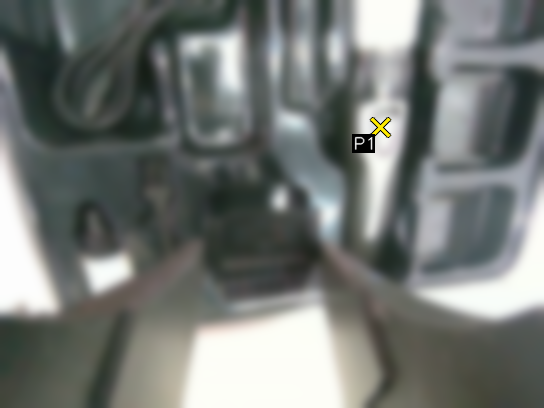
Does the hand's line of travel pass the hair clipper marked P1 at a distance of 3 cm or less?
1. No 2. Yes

1

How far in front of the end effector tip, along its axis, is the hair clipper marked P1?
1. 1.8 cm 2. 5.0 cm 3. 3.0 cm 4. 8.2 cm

2

